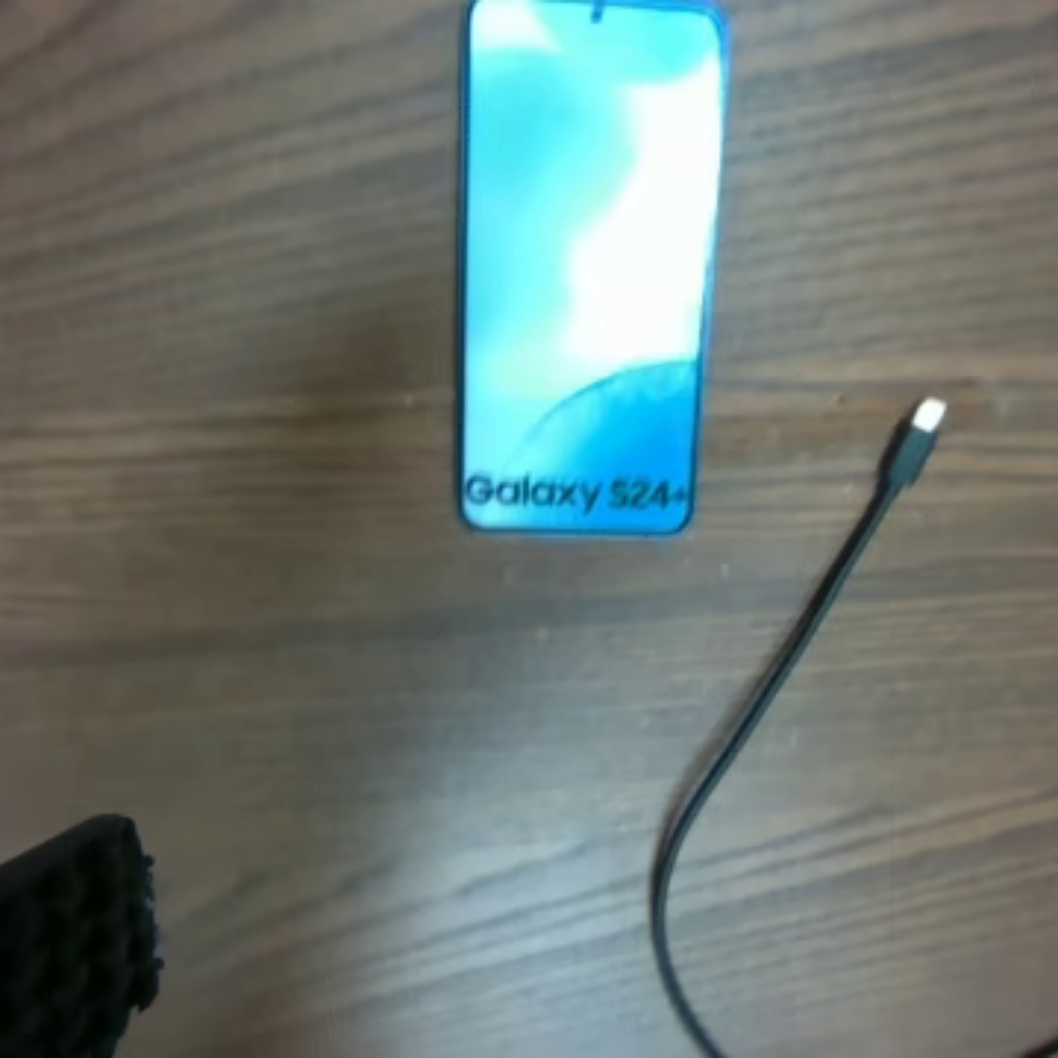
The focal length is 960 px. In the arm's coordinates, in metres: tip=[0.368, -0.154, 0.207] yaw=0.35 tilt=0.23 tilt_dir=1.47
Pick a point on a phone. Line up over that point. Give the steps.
Phone: at (586, 265)
Going straight down, the gripper lands at: (539, 470)
Offset right in the picture ≈ 0.014 m
Offset up in the picture ≈ 0.062 m
Picture right, in the arm's axes = (cos(yaw), sin(yaw)) = (cos(0.35), sin(0.35)) = (0.939, 0.343)
Picture up, in the arm's axes = (-sin(yaw), cos(yaw)) = (-0.343, 0.939)
Move = offset right × picture right + offset up × picture up = 0.014 × (0.939, 0.343) + 0.062 × (-0.343, 0.939) = (-0.008, 0.063) m
Target = tip + move = (0.368, -0.154) + (-0.008, 0.063) = (0.360, -0.091) m
Distance to move = √((-0.008)² + 0.063²) = 0.064 m
Lined up before the move (within 0.02 m)? 0.064 ≥ 0.02, so no
